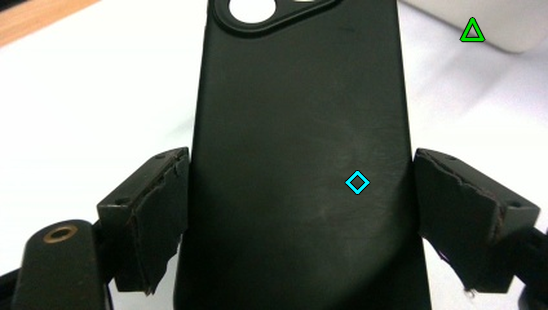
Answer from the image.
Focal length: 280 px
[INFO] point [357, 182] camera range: 3.3 inches
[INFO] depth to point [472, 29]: 10.3 inches
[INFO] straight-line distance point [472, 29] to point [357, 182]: 10.8 inches
